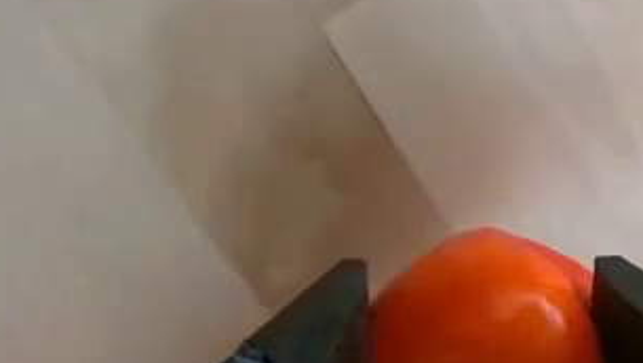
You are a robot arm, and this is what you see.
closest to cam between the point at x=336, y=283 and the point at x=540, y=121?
The point at x=336, y=283
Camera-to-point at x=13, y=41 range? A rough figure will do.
158 millimeters
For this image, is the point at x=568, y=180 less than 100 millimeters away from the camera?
No
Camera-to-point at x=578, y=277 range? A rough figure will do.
101 millimeters
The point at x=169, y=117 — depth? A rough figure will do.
160 millimeters
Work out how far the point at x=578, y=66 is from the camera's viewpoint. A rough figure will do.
149 millimeters
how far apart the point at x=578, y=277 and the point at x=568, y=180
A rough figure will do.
59 millimeters
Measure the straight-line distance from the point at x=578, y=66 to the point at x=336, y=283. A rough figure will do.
87 millimeters
